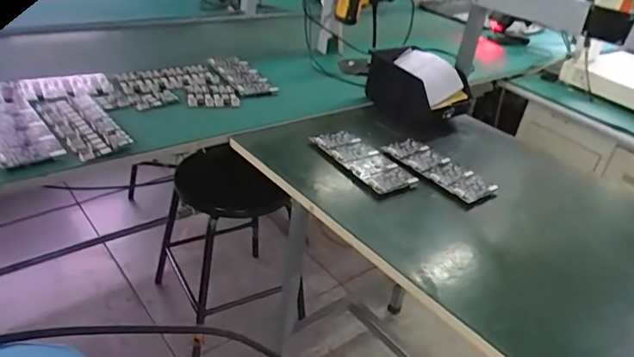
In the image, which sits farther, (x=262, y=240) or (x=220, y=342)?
(x=262, y=240)

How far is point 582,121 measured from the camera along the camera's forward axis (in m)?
1.418

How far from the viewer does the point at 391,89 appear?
3.633 feet

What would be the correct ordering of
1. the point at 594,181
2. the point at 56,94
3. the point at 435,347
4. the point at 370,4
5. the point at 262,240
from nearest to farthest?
the point at 56,94
the point at 370,4
the point at 594,181
the point at 435,347
the point at 262,240

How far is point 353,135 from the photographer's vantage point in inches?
39.88

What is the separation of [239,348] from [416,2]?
1.503 metres

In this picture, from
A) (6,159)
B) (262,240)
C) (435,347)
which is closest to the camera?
(6,159)

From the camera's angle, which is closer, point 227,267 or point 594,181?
point 594,181

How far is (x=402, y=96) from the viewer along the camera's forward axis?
1089mm

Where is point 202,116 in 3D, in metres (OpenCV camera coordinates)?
(-0.236, -0.127, 1.013)

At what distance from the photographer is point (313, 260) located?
67.12 inches

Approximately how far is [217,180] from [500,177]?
626 millimetres

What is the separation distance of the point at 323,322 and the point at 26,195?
91.8cm

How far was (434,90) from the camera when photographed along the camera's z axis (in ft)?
3.651

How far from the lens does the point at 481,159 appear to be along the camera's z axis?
109.1cm

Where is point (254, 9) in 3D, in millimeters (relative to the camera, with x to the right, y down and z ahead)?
(-230, -621, 1806)

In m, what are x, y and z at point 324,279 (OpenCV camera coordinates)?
(0.026, 0.357, 1.727)

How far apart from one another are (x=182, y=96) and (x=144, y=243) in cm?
83.4

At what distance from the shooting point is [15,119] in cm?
89.2

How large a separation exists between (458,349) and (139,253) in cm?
111.1

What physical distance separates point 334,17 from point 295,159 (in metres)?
0.409

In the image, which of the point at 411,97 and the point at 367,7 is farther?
the point at 367,7

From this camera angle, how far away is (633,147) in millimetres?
1349
